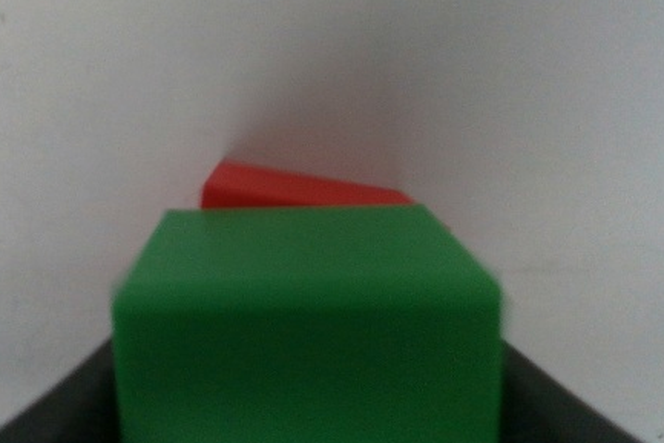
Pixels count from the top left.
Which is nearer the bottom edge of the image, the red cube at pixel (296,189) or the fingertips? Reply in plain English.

The fingertips are nearer the bottom of the image than the red cube at pixel (296,189).

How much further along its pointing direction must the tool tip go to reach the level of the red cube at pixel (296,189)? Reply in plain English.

Roughly 6.3 cm.

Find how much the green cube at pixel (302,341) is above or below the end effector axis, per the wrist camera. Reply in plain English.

Move 2.7 cm up.

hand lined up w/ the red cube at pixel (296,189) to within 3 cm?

Yes.

